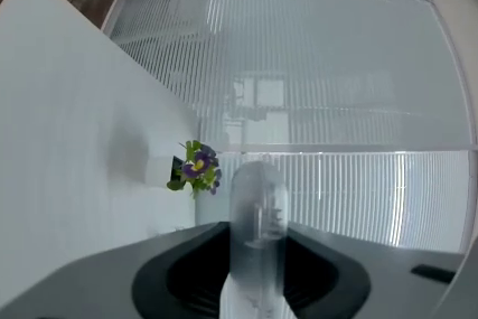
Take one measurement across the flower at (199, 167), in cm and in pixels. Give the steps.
True size: about 10.2 cm
Edge pixels: (172, 162), (219, 172)
Size in pixels = sqrt((219 - 172)^2 + (172 - 162)^2) = 48 px
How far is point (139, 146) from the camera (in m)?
0.319
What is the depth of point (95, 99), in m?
0.205
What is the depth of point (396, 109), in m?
0.575
